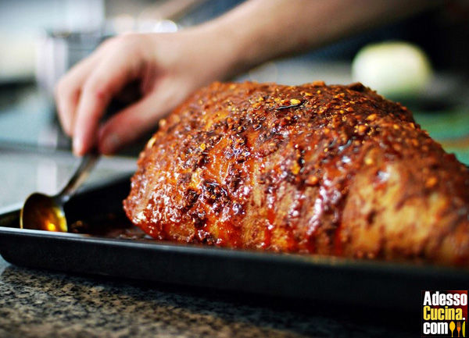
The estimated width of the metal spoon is 3.8 cm.
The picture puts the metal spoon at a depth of 60.5 cm.
